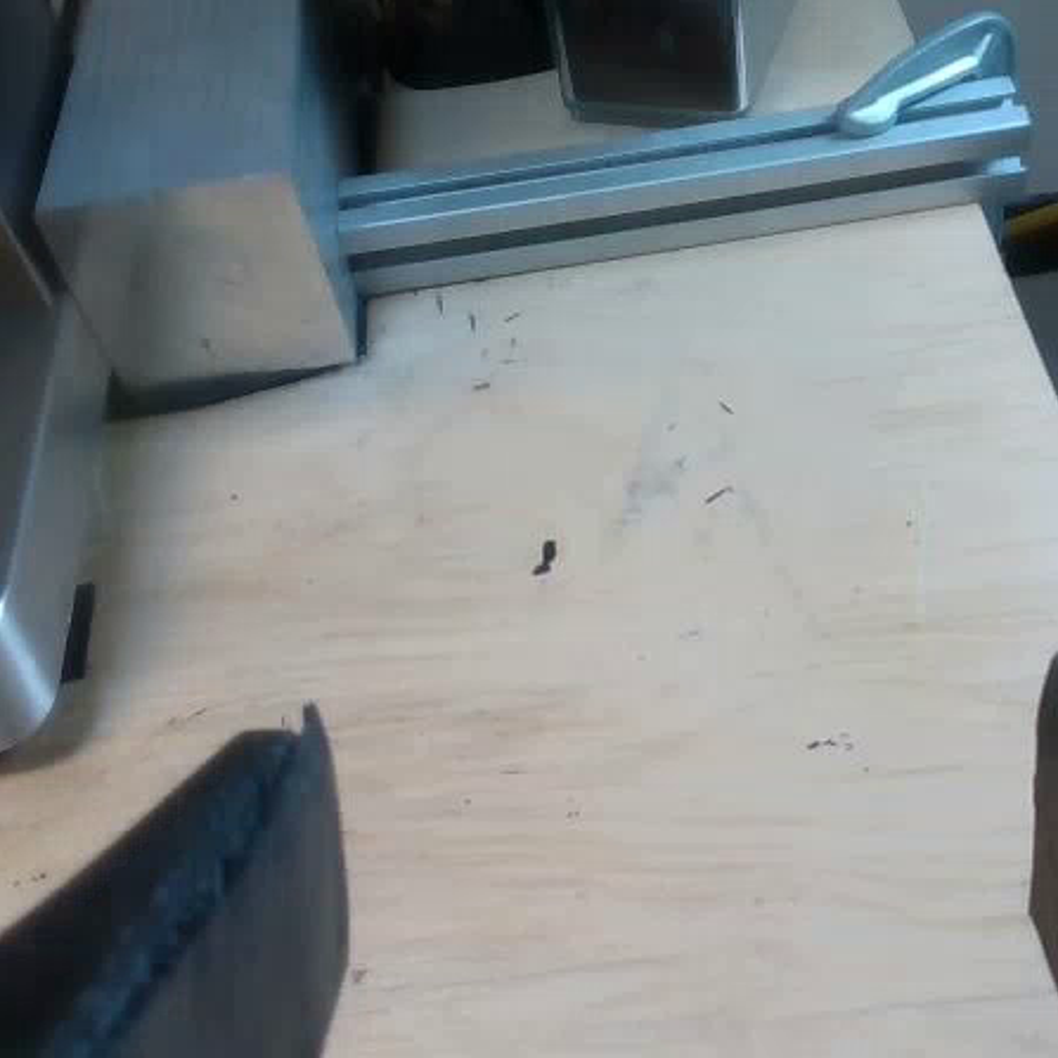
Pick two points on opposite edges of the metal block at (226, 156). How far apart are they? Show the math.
True span ≈ 10.7 cm
Opposite edges: (50, 156), (356, 156)
Span in pixels = 356 - 50 = 306 px
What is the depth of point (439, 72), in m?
0.58
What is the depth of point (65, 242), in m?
0.44
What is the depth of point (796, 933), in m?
0.35
